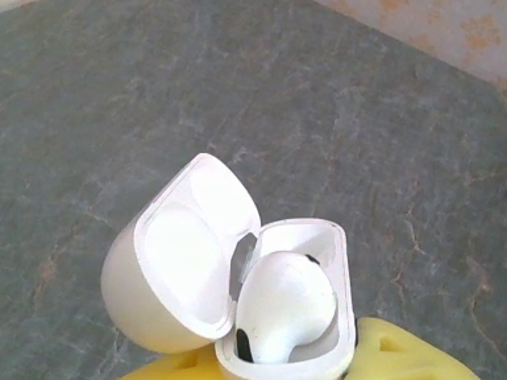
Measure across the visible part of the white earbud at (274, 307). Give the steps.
True span ≈ 1.5 cm
Edge pixels: (237, 307), (335, 307)
Span in the image = 335 - 237 = 98 px
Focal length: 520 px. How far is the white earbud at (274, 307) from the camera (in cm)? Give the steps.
Distance from the camera = focal length × true span / span in the image = 520 × 1.5 / 98 = 8.0 cm
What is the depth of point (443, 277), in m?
0.448
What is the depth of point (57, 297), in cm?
37.7
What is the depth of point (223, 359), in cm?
7.4
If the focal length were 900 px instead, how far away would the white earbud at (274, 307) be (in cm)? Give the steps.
Distance from the camera = focal length × true span / span in the image = 900 × 1.5 / 98 = 13.8 cm
